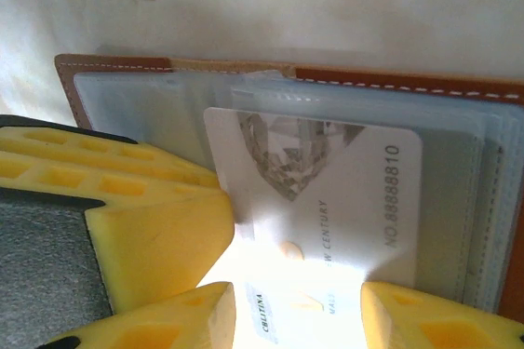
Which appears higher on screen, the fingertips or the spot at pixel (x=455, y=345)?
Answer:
the fingertips
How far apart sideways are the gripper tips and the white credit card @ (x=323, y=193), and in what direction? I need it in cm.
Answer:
right: 0.5 cm
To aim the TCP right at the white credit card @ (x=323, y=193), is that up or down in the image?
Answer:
up
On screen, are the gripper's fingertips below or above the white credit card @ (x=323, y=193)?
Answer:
below
